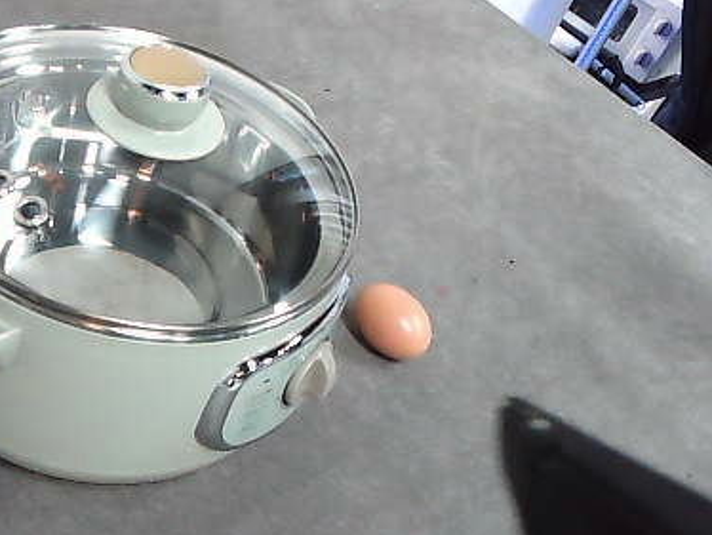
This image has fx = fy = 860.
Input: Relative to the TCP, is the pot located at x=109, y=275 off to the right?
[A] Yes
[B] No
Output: B
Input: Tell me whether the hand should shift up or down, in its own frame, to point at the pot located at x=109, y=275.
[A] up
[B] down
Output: B
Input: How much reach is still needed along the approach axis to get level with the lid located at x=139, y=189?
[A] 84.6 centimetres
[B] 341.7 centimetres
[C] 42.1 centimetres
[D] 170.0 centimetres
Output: C
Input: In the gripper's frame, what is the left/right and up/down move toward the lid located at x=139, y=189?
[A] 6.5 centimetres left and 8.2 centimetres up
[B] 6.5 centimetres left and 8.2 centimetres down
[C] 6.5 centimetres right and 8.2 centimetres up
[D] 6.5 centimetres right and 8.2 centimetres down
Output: B
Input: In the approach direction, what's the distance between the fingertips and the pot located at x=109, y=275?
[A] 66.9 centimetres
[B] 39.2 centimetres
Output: B
